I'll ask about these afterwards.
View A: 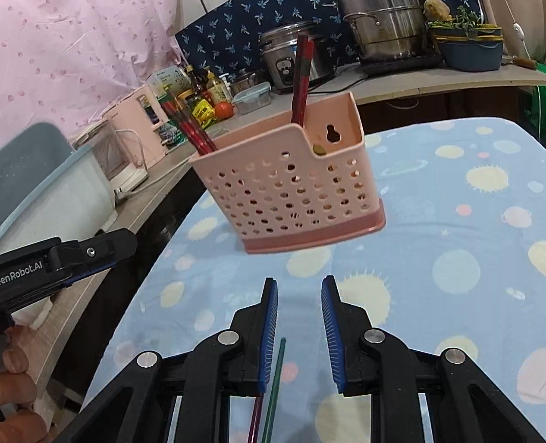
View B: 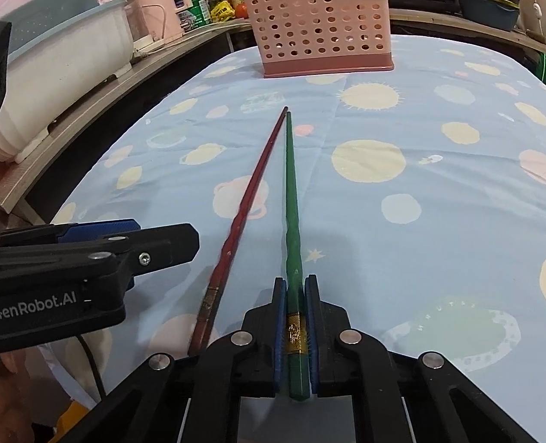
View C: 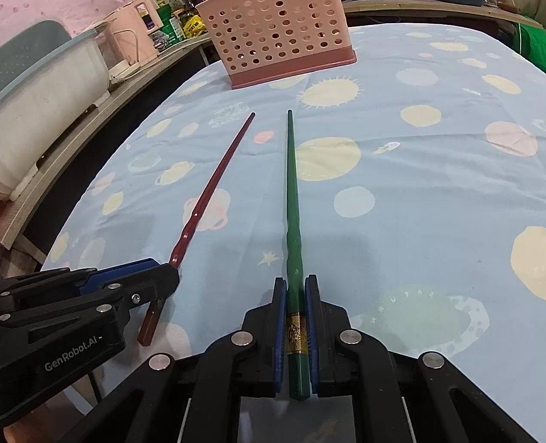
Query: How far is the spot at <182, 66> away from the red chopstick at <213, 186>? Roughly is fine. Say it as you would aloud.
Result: Sixty-nine centimetres.
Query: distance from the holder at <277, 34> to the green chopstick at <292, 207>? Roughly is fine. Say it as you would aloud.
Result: Twenty-six centimetres.
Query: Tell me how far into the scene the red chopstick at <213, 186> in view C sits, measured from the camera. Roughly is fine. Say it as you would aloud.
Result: Twenty-one centimetres.
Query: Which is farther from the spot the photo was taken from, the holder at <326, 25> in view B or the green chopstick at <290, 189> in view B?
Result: The holder.
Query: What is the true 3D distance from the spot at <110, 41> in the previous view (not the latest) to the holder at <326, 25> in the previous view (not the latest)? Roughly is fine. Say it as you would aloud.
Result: Forty-three centimetres.
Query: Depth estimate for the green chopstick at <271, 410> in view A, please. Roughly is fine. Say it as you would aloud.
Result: Eighteen centimetres.
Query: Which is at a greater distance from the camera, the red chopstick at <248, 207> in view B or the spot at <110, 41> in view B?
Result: The spot at <110, 41> in view B.
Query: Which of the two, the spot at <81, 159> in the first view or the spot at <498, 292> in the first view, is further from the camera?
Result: The spot at <81, 159> in the first view.
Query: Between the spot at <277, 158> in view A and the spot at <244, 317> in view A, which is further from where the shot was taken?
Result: The spot at <277, 158> in view A.
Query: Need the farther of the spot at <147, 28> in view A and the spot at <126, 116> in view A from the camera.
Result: The spot at <147, 28> in view A.
